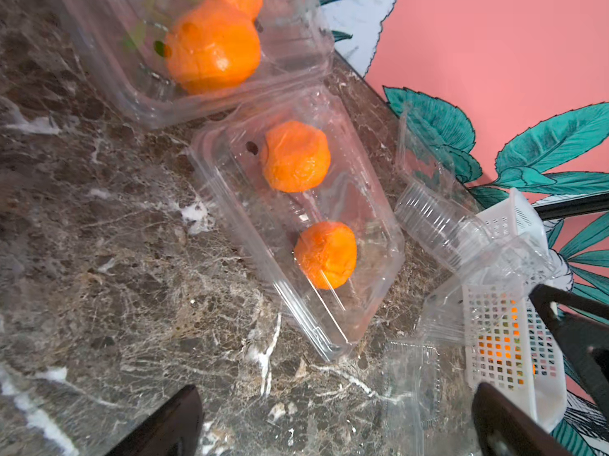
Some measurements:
* **the orange at pixel (326, 252) grasp width:** 2.1 inches
* **the container at pixel (268, 216) distance from the orange at pixel (326, 252):** 2.4 inches
